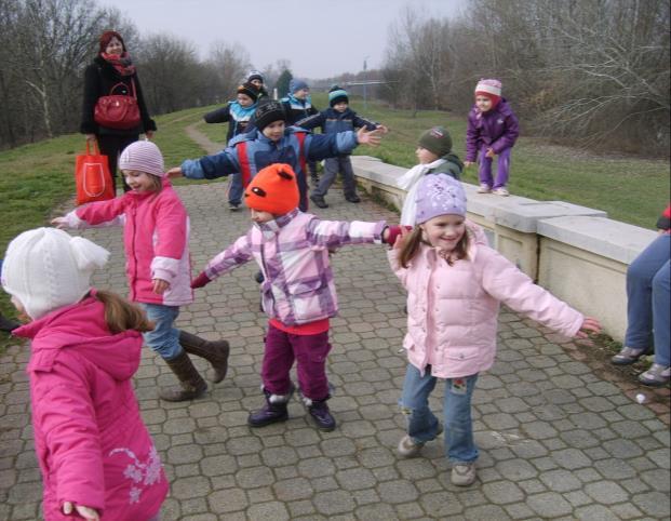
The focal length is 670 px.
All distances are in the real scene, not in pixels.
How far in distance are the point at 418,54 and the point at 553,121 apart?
1578 centimetres

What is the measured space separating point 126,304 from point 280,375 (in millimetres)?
1499

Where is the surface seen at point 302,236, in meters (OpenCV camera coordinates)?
(-0.17, -0.12, 3.29)

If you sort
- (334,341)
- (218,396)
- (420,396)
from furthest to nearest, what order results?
1. (334,341)
2. (218,396)
3. (420,396)

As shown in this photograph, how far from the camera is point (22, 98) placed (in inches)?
1554

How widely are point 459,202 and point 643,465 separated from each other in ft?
5.19

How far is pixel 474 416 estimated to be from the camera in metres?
3.72

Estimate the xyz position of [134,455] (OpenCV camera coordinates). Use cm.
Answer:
(-65, 63, 214)

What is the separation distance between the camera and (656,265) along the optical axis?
3.56 metres

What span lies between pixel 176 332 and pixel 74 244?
175 cm

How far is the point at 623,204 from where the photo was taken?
110 inches

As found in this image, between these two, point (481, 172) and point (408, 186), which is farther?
point (481, 172)

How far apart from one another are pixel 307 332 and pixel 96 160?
10.8ft

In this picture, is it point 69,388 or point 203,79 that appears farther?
point 203,79

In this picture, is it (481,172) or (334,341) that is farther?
(481,172)

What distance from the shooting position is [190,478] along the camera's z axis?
3.22 metres

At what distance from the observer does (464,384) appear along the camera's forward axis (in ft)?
9.69

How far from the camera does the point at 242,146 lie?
14.7 feet

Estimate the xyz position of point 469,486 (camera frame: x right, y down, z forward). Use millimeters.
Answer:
(627, 1060, 3115)

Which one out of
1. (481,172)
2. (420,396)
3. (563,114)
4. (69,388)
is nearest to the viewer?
(69,388)

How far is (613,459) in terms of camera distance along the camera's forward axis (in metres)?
3.22

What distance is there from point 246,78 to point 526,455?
5579mm

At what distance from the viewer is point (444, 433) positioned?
3.21 m
